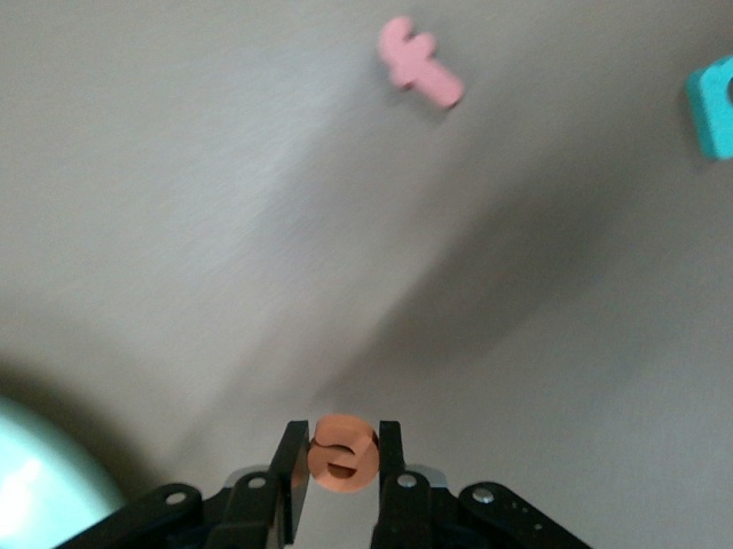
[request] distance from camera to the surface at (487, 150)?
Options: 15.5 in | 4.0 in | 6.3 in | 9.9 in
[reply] 6.3 in
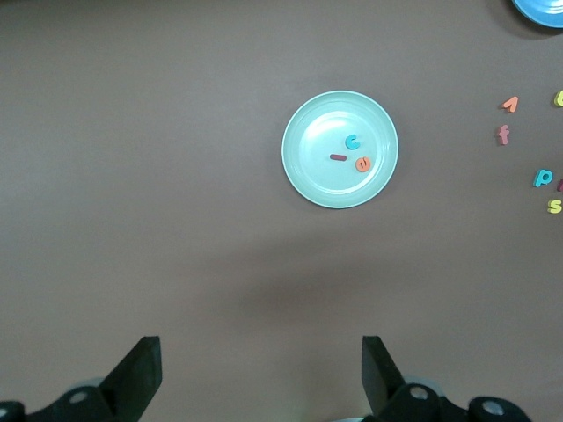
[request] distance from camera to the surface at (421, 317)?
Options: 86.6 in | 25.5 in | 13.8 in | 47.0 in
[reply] 25.5 in
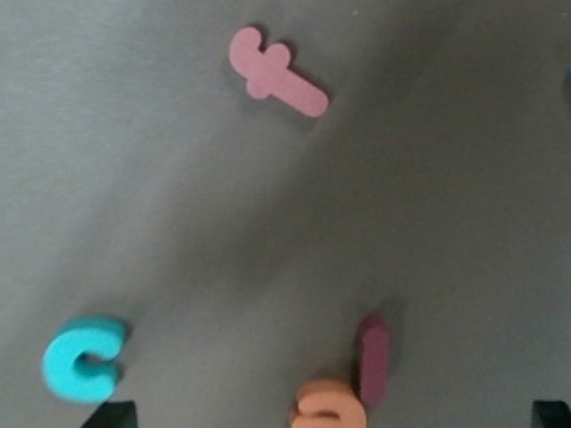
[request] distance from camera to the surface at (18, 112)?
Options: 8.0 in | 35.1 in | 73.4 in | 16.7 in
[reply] 8.0 in
